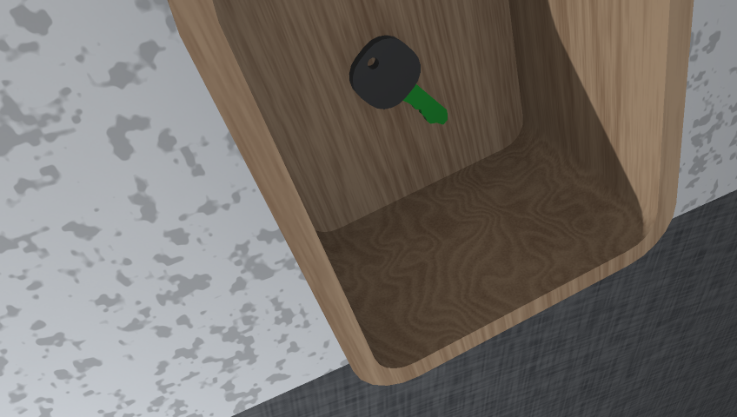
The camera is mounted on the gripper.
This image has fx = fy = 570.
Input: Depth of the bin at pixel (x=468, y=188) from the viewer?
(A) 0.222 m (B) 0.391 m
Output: (A)
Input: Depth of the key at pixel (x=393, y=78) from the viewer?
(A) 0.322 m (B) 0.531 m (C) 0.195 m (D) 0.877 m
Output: (C)
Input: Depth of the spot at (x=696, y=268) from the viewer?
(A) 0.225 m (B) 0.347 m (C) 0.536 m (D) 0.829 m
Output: (B)
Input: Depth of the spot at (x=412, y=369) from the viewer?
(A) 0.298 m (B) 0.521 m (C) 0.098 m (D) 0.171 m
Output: (D)
